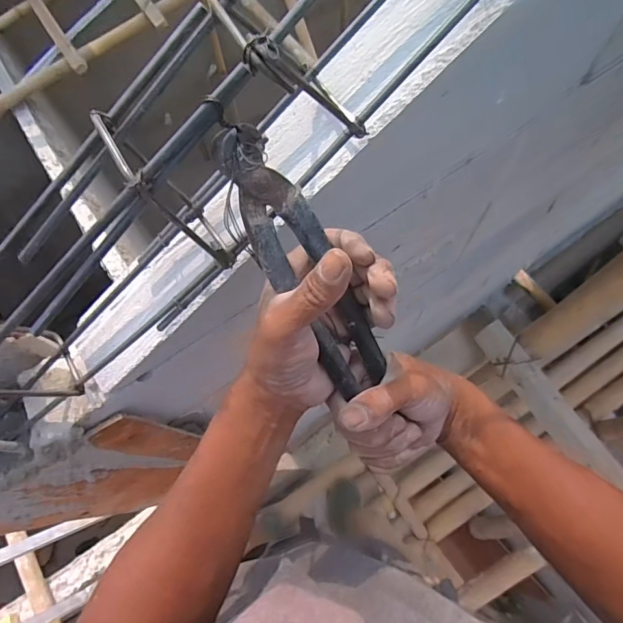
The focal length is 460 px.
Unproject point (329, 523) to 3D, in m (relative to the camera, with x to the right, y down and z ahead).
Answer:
(0.051, 0.604, 1.305)

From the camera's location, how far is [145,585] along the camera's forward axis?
0.308 meters

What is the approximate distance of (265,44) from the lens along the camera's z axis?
22.8 cm

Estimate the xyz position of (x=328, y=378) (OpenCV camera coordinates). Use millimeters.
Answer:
(12, 48, 327)

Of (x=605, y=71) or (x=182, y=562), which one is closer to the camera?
(x=182, y=562)

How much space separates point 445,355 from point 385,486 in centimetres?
77.0

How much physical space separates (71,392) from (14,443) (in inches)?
3.45

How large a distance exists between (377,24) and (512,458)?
348 millimetres

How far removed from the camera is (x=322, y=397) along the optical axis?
329 millimetres

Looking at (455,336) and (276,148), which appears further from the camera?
(455,336)

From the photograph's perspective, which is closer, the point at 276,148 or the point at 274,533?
the point at 276,148

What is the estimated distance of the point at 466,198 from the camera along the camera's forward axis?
2.019ft

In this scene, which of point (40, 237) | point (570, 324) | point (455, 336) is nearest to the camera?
point (40, 237)

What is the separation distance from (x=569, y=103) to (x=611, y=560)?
0.472 meters

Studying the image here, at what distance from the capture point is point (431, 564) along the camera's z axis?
125.6 centimetres

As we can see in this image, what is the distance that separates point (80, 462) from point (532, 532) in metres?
0.455

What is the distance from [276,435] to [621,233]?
5.503ft

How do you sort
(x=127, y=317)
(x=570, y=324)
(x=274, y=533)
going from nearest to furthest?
(x=127, y=317), (x=570, y=324), (x=274, y=533)

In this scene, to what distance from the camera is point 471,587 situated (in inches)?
42.54

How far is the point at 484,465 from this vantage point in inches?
14.70

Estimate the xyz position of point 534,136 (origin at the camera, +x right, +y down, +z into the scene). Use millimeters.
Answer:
(271, -212, 554)

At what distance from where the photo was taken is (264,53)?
0.228 meters

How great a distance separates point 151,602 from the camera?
0.306m
